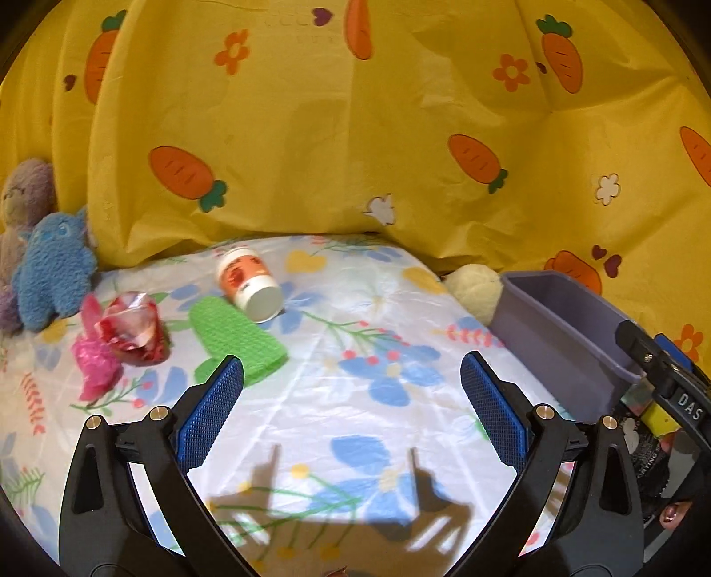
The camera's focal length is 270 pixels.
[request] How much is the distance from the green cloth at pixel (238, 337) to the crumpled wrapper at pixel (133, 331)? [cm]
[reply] About 12.0 cm, straight-line.
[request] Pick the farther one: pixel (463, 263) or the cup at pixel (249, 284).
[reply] Pixel (463, 263) is further away.
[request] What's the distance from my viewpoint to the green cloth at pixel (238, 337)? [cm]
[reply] Around 25.0 cm.
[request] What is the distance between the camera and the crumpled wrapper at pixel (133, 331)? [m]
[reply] Maybe 0.210 m.
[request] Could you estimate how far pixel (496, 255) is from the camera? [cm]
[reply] Roughly 59.2 cm from the viewpoint.
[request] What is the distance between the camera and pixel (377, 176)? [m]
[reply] Looks like 0.389 m.
